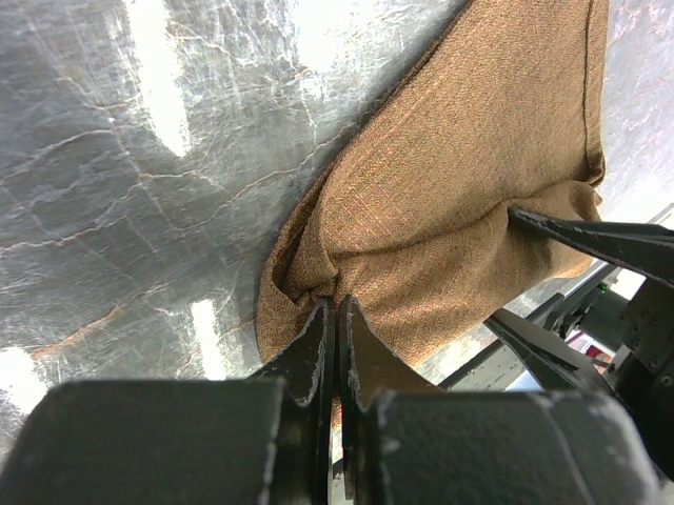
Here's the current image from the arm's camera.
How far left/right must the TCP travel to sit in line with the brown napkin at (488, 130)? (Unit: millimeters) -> 63 mm right, more or less.
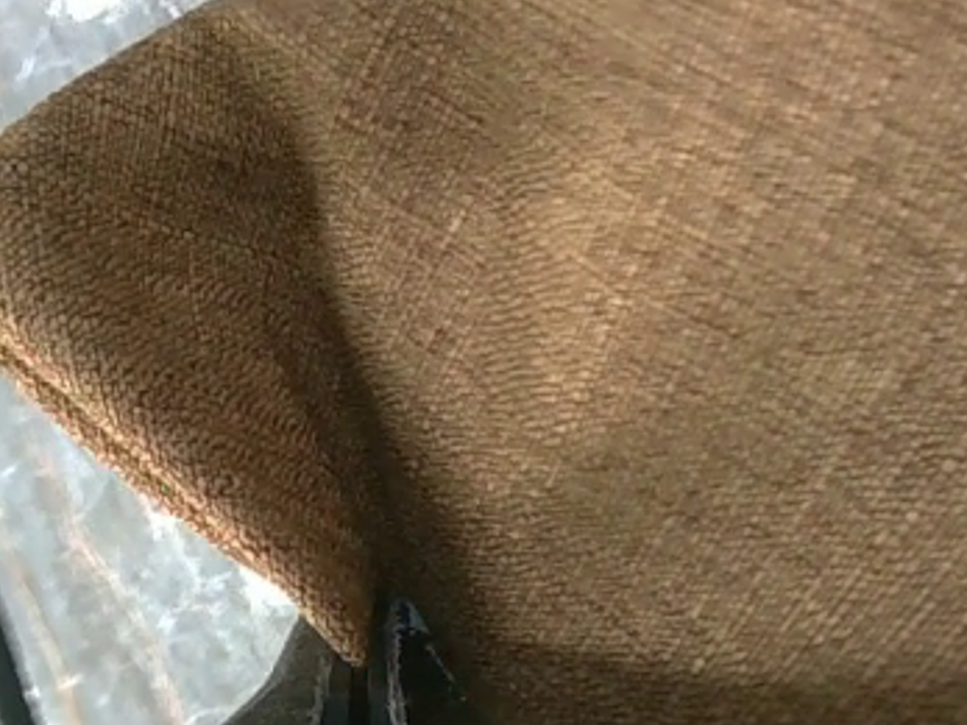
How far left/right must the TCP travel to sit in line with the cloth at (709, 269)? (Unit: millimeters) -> 32 mm right, more or less.
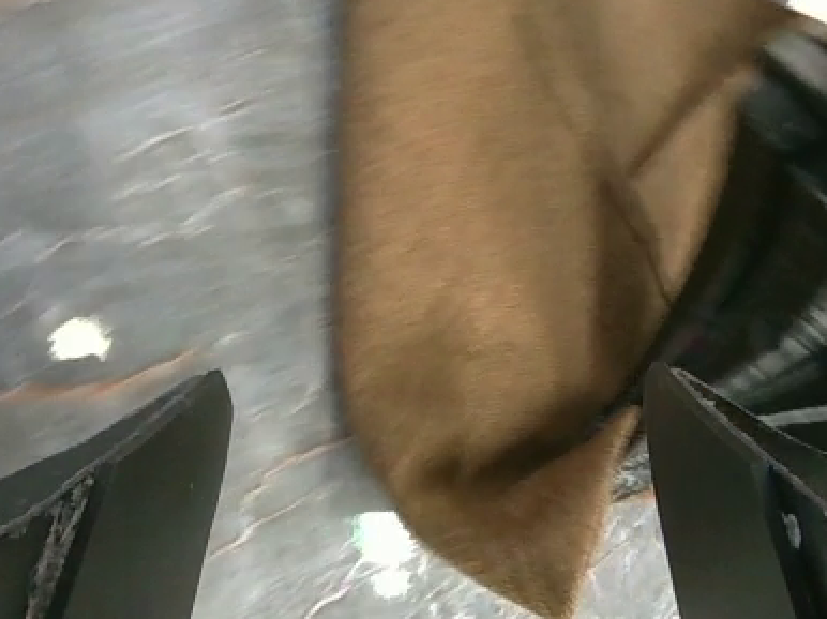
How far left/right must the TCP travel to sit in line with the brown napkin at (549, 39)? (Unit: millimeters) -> 32 mm right, more or less.
